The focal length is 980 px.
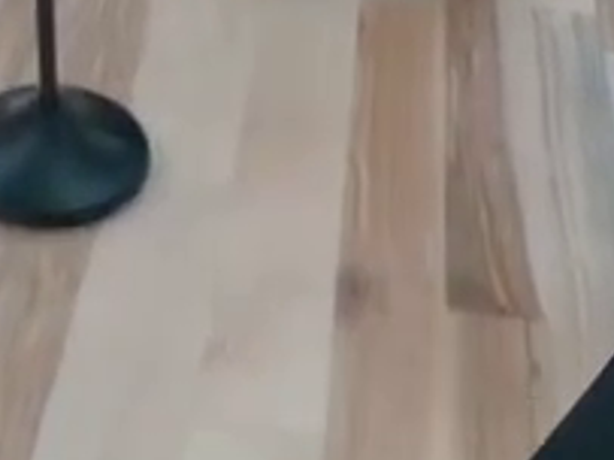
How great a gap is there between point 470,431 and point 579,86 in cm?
21.4

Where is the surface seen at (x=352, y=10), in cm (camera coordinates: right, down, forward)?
(2.4, -10.9, 49.7)

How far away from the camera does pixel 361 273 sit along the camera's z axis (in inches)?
15.48

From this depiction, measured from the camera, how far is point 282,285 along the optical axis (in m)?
0.385

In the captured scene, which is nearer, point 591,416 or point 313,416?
point 591,416

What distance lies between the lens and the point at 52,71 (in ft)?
1.222

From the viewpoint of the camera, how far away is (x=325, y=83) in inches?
18.10

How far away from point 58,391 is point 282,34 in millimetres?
204

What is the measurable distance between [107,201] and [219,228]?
4.0 cm

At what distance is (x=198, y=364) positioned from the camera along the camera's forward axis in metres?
0.360

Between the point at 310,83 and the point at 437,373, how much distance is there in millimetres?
157

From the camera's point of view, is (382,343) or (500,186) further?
(500,186)

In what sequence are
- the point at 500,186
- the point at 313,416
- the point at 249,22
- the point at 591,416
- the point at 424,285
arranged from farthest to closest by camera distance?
the point at 249,22
the point at 500,186
the point at 424,285
the point at 313,416
the point at 591,416

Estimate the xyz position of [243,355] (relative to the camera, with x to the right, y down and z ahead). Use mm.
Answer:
(-20, 44, 364)

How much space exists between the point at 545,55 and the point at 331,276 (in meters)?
0.189

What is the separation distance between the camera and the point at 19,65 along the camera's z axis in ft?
1.439

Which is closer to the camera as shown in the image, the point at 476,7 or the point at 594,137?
the point at 594,137

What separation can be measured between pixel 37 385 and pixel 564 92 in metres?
0.276

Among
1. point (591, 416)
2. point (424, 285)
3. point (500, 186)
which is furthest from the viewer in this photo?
point (500, 186)

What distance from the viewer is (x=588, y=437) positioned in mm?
77

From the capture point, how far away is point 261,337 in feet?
1.213

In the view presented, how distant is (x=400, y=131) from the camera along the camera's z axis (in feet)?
1.467

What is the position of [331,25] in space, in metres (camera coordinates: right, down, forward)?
(0.013, -0.098, 0.486)
